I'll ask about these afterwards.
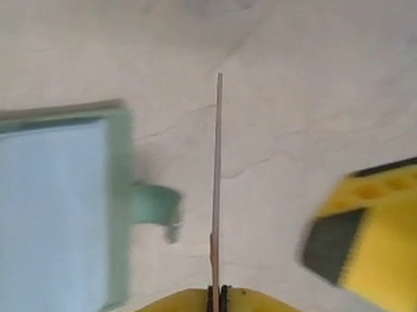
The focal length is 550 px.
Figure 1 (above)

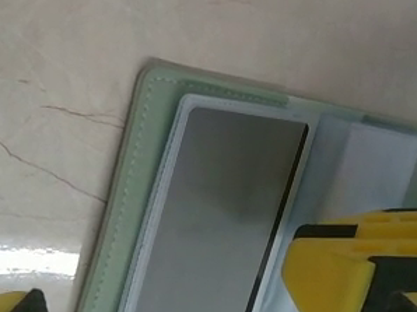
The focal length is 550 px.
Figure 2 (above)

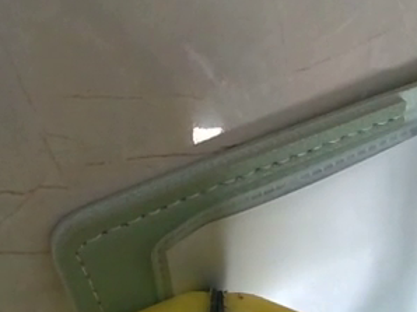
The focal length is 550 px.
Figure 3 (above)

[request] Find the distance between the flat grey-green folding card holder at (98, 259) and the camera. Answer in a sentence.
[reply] The photo places the flat grey-green folding card holder at (98, 259) at a depth of 3.1 inches.
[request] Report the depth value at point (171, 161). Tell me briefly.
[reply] The photo places point (171, 161) at a depth of 3.1 inches.
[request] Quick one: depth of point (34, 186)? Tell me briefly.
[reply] The distance from the camera to point (34, 186) is 2.7 inches.
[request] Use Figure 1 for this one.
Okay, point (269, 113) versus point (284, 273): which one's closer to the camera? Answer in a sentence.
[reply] Looking at point (269, 113) and point (284, 273), what sits nearer the lens is point (269, 113).
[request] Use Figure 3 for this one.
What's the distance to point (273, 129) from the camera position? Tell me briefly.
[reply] In camera coordinates, point (273, 129) has a depth of 3.3 inches.
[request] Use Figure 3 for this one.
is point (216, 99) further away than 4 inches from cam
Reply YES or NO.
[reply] NO
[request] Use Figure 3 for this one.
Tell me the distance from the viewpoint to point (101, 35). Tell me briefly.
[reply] Point (101, 35) is at a depth of 2.5 inches.
